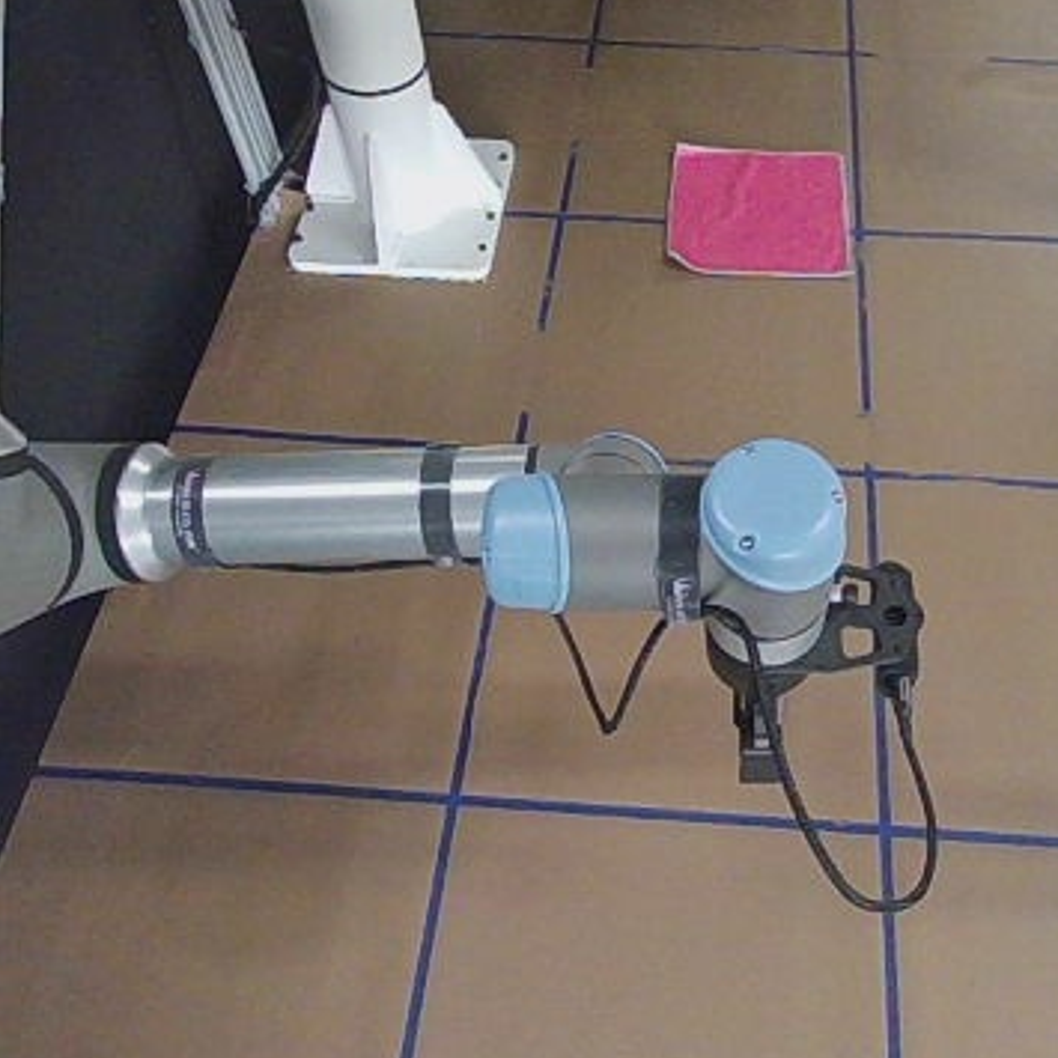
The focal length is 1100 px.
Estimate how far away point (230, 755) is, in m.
1.045
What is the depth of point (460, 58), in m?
1.686
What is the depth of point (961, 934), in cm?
95.4
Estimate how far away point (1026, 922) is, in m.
0.957
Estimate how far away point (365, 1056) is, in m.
0.897
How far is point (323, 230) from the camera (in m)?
1.438
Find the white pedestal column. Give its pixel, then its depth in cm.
(391, 186), 136.2 cm
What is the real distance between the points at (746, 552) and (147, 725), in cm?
76.4
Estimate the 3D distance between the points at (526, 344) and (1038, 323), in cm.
63.5
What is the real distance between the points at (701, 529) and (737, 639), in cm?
10.2
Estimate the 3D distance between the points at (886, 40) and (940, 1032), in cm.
140.7
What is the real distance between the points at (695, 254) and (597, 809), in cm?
73.7
